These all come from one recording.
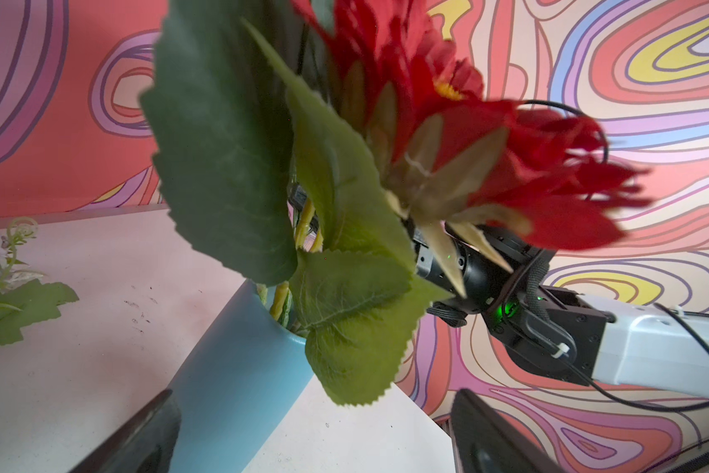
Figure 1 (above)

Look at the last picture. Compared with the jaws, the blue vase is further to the left in the image.
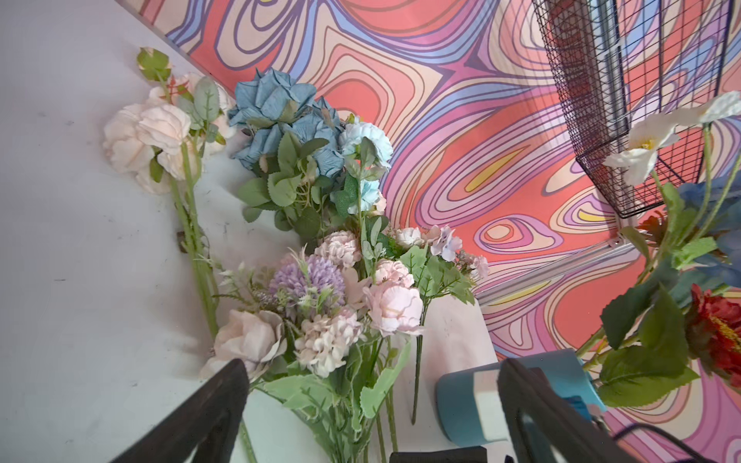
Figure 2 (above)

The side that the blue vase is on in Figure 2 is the right.
